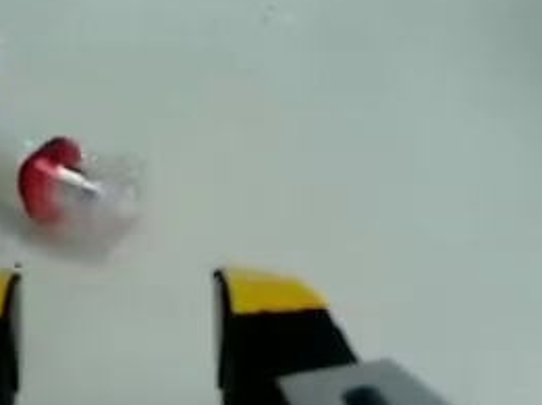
The real-world distance between the surface at 148,165 and the surface at 271,44 is approximately 208 mm.
Between the surface at 200,372 and the surface at 271,44, the lens is nearest to the surface at 200,372.
The vector from the surface at 140,42 to the surface at 200,372 has a length of 328 mm.
The range from the camera to the surface at 279,77 is 354 mm.
Comparing the surface at 140,42 with the surface at 297,136, the object at greater depth is the surface at 140,42.
Judging by eye, the surface at 422,150 is 299 mm from the camera.
Relative to the camera, the surface at 148,165 sits at a depth of 258 mm.
